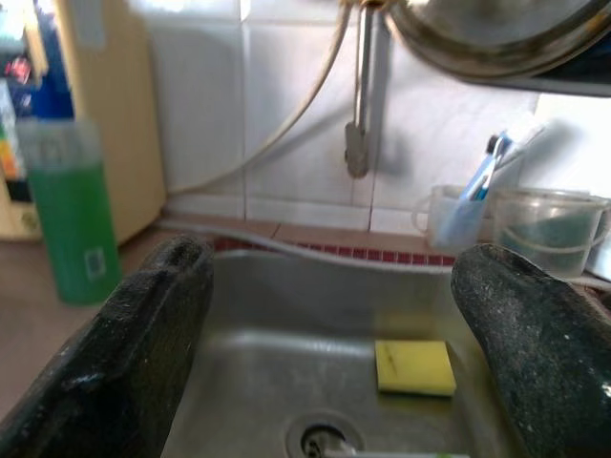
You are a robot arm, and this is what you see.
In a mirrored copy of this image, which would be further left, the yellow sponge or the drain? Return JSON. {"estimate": "the yellow sponge"}
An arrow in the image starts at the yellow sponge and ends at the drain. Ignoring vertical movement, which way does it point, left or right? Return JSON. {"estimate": "left"}
